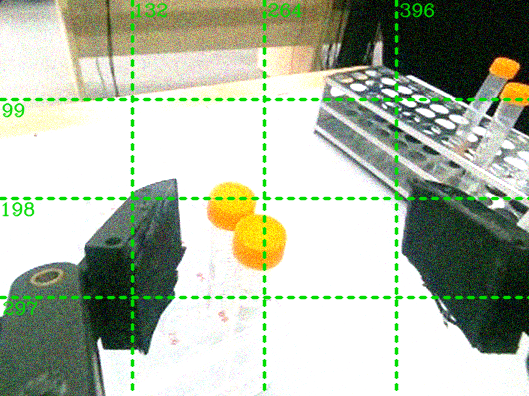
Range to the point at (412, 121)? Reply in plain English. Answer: The photo places the point at (412, 121) at a depth of 34.0cm.
